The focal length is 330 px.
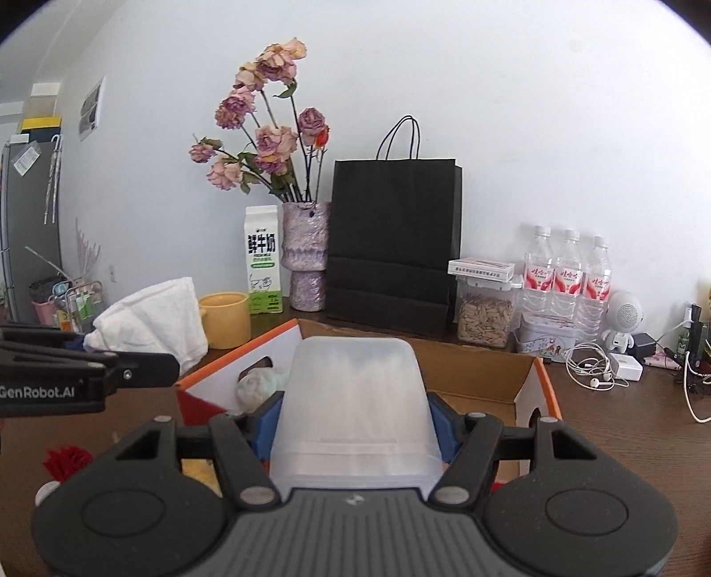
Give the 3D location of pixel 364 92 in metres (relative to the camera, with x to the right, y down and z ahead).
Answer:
(0.019, -0.523, 0.626)

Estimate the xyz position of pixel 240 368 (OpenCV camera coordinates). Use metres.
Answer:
(-0.129, 0.053, 0.349)

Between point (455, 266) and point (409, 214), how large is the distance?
0.143 m

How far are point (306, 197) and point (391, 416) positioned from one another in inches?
24.25

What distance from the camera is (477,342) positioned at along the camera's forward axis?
1.866 feet

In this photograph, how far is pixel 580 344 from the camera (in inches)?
20.58

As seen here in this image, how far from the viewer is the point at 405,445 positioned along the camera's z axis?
4.05 inches

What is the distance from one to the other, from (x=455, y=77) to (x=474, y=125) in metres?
0.121

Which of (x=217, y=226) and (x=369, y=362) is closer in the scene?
(x=369, y=362)

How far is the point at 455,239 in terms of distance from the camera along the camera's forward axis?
564mm

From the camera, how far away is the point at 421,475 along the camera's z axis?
9.4cm

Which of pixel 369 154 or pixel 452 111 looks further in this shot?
pixel 369 154

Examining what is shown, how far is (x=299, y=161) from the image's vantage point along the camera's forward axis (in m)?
0.674

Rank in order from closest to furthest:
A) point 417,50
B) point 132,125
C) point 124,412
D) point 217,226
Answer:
point 124,412 → point 417,50 → point 217,226 → point 132,125

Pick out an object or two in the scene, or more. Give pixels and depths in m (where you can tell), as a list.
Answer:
- pale crumpled wad (258, 386): 0.331 m
- red flower (67, 462)
- translucent plastic cup (356, 400): 0.119 m

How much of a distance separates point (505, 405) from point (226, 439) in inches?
14.88

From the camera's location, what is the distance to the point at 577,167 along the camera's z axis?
49.1 centimetres

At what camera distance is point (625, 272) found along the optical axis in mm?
501
